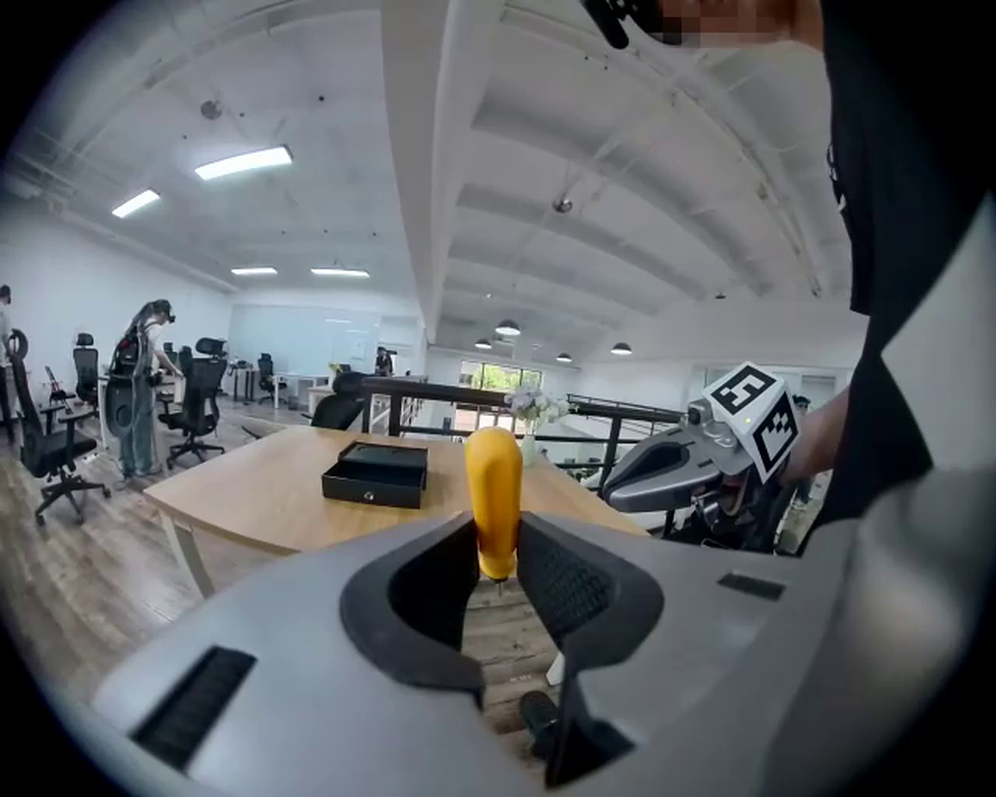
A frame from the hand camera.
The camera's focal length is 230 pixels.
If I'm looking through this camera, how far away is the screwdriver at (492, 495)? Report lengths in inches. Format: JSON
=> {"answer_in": 3.6}
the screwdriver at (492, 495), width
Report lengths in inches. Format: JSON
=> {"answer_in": 0.8}
